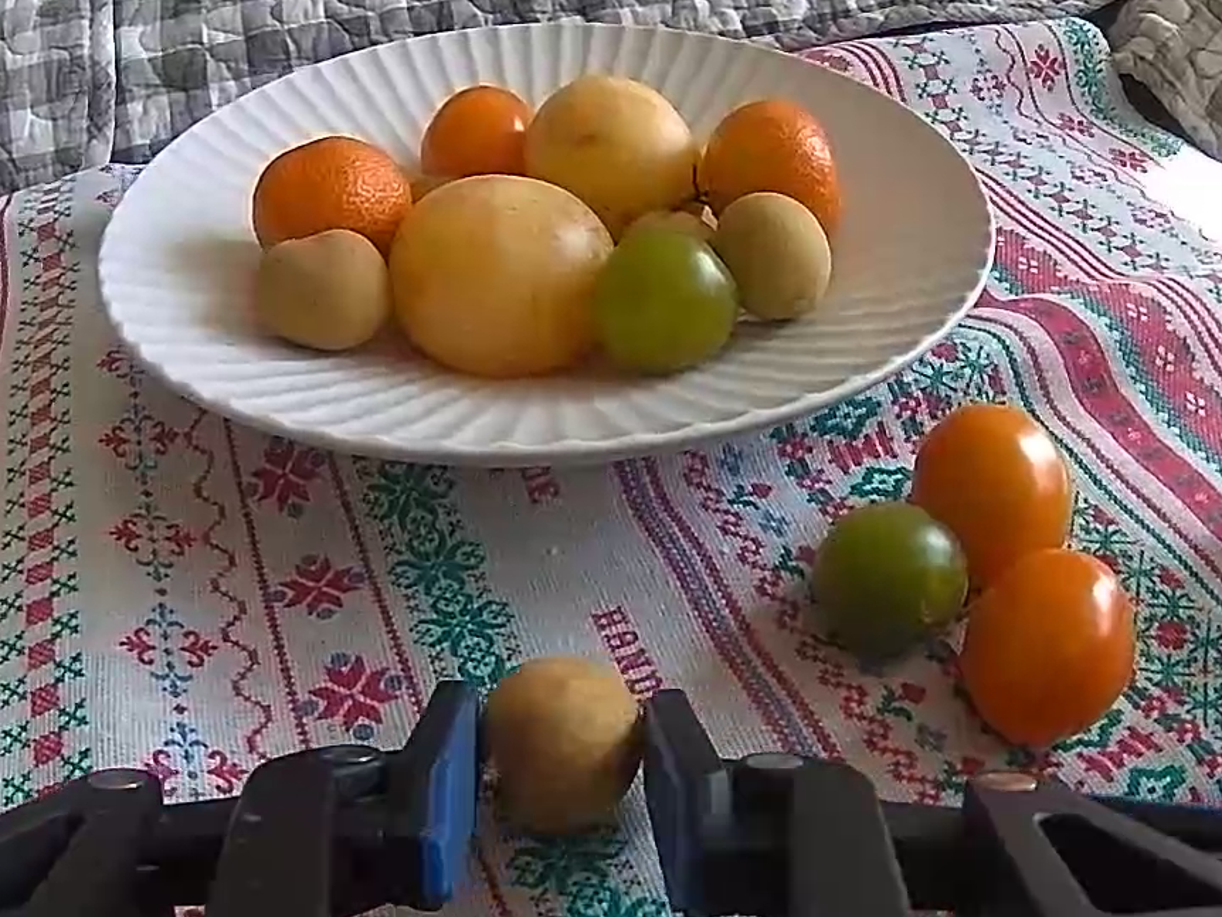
When the wrist drifts right in the image from above the green tomato located at (889, 577), is it going toward or away from the small tan round fruit located at (563, 743)? Away from
If you spun the picture half a turn, which of the small tan round fruit located at (563, 743) or the green tomato located at (889, 577) would sit lower in the frame? The green tomato
Going sideways from the right border of the picture to the green tomato located at (889, 577), would the path cross the small tan round fruit located at (563, 743)'s horizontal position? No
